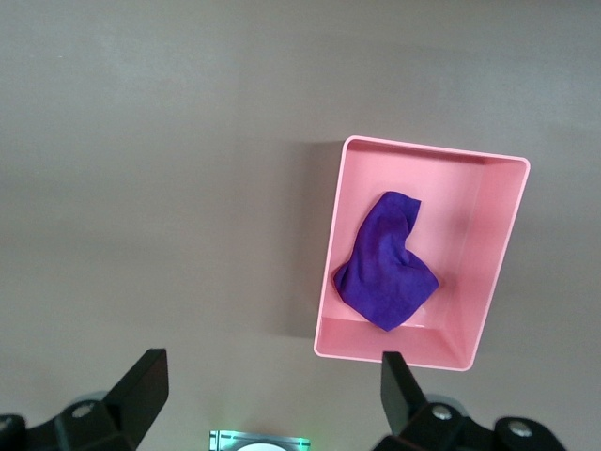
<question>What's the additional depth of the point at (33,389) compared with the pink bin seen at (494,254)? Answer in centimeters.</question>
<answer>17.8</answer>
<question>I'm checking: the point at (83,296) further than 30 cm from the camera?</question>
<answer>yes</answer>
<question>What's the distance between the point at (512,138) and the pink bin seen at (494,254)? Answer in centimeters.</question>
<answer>18.3</answer>
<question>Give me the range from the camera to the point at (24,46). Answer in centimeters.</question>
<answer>51.7</answer>
